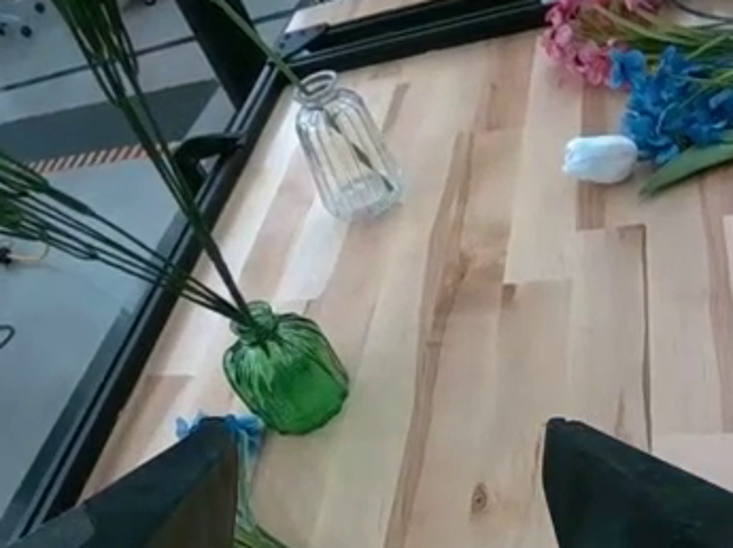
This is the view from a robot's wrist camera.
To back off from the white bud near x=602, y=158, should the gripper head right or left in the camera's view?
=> left
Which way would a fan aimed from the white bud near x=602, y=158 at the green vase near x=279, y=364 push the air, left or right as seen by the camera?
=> left
